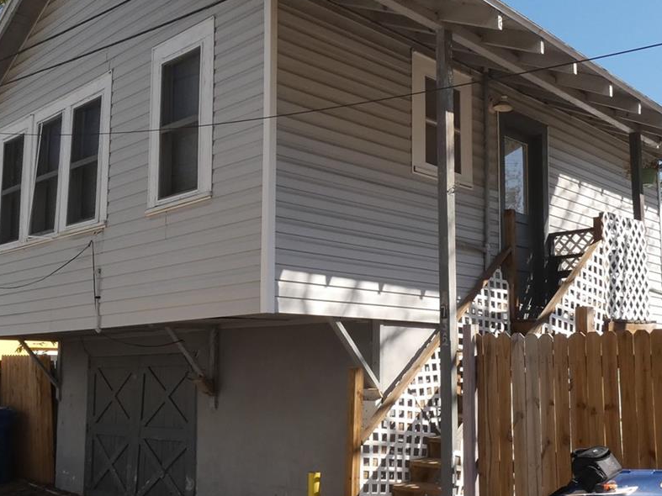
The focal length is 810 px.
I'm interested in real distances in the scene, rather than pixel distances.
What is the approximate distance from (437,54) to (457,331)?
236 centimetres

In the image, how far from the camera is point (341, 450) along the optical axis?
7.82 metres

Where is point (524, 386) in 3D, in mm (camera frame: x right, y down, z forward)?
(1343, 961, 5577)

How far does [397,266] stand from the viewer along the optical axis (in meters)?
8.17

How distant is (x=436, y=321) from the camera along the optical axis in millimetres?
8512

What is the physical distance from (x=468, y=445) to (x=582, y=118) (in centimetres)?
689

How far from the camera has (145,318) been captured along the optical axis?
838 centimetres

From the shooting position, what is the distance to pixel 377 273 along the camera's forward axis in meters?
7.92

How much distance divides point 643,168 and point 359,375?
7.34 m

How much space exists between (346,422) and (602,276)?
395cm

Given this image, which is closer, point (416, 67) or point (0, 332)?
point (416, 67)

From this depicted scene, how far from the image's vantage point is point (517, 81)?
974 cm

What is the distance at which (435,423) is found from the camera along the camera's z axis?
7.62m

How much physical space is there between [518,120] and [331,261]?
4.00 meters

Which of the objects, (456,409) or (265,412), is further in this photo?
(265,412)

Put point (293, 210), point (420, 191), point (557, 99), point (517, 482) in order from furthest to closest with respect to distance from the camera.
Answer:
point (557, 99)
point (420, 191)
point (293, 210)
point (517, 482)

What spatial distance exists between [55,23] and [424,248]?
5.92 m

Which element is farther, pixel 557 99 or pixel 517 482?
pixel 557 99

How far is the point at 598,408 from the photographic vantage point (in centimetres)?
513

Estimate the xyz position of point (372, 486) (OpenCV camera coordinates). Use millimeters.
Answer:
(362, 2086, 6995)

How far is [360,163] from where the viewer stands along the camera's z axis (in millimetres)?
7943

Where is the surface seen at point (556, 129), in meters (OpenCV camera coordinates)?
(2.99, -1.55, 10.82)

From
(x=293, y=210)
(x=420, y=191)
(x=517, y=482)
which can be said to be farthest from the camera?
(x=420, y=191)
